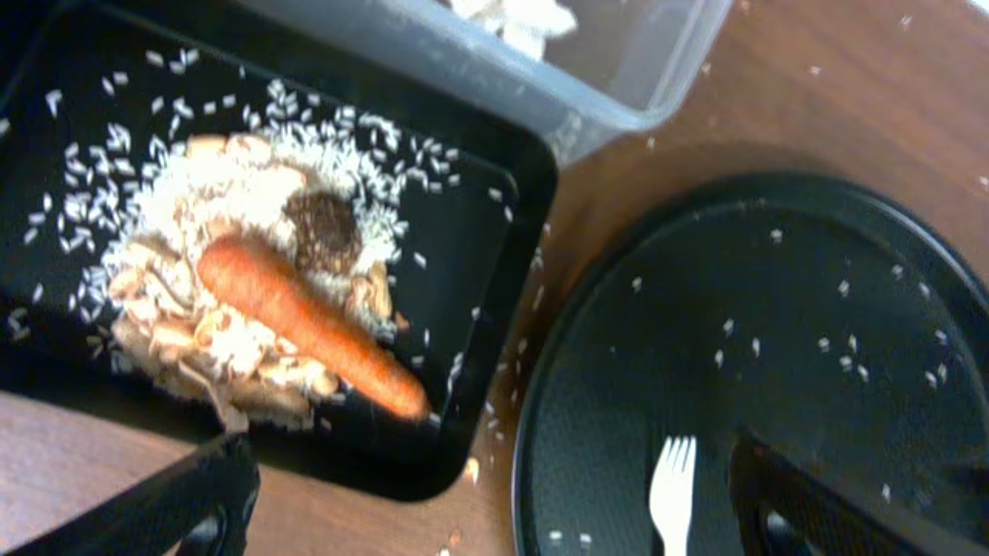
Please state the horizontal and vertical adjustment that aligns the gripper's axis with the white fork @ <671, 491>. Reply in plain English.
Answer:
Aiming the tool tip at the white fork @ <671, 491> without moving forward requires 102 millimetres right and 165 millimetres down.
What forward advance puts the fingertips level with the white fork @ <671, 491>? Reply in plain English.
Answer:
The forward offset of the white fork @ <671, 491> from the gripper's fingertips along the approach axis is 134 millimetres.
